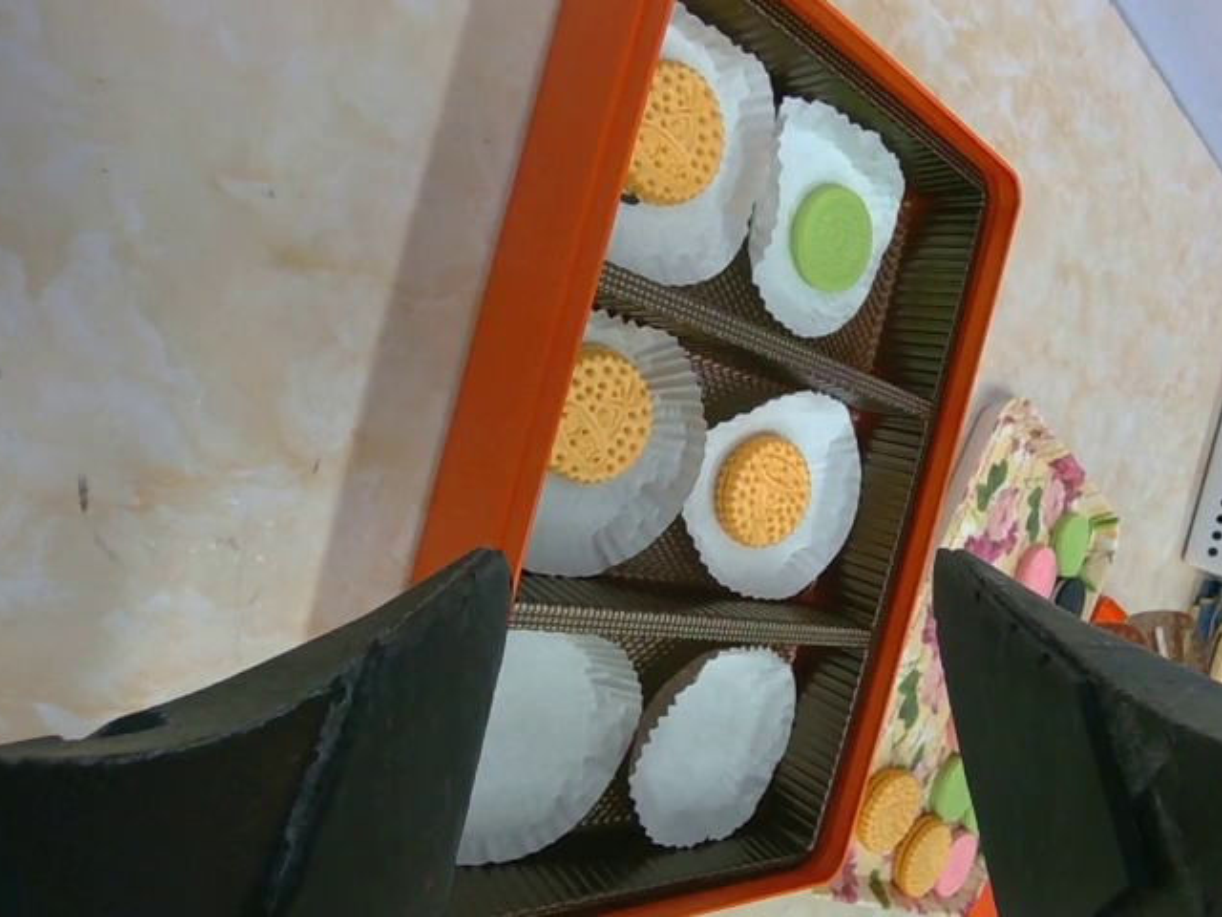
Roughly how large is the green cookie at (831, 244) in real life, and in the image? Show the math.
Real size: about 4.5 cm
Edge pixels: (831, 184), (831, 291)
Size in pixels = 291 - 184 = 107 px
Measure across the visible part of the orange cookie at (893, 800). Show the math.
Real size: about 4.7 cm
Edge pixels: (875, 851), (904, 770)
Size in pixels = sqrt((904 - 875)^2 + (851 - 770)^2) = 86 px
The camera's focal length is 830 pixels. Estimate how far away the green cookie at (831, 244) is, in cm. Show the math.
Distance = focal length * real size / size in pixels = 830 * 4.5 / 107 = 34.9 cm
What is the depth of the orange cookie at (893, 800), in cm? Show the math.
Distance = focal length * real size / size in pixels = 830 * 4.7 / 86 = 45.4 cm
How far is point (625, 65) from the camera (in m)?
0.23
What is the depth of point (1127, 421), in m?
0.61
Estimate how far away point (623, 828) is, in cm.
33.1
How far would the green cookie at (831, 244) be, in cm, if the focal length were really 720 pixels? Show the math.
Distance = focal length * real size / size in pixels = 720 * 4.5 / 107 = 30.3 cm
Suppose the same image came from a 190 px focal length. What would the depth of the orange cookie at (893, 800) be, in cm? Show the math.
Distance = focal length * real size / size in pixels = 190 * 4.7 / 86 = 10.4 cm
